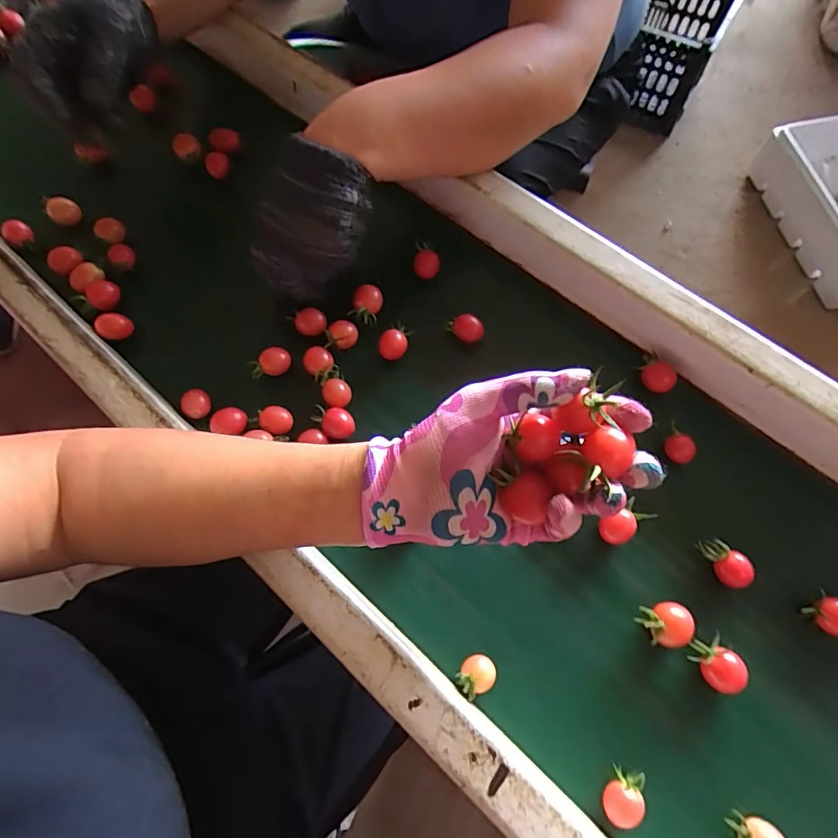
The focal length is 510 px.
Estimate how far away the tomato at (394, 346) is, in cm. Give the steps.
Opposite edges: (393, 328), (393, 361)
Actual span ≈ 2.9 cm
Span in the image = 361 - 328 = 33 px
Depth = focal length · actual span / span in the image = 510 · 2.9 / 33 = 44.8 cm
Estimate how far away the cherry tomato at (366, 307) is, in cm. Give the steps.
Opposite edges: (374, 285), (360, 320)
Actual span ≈ 3.4 cm
Span in the image = √((374 - 360)² + (320 - 285)²) = 38 px
Depth = focal length · actual span / span in the image = 510 · 3.4 / 38 = 45.6 cm
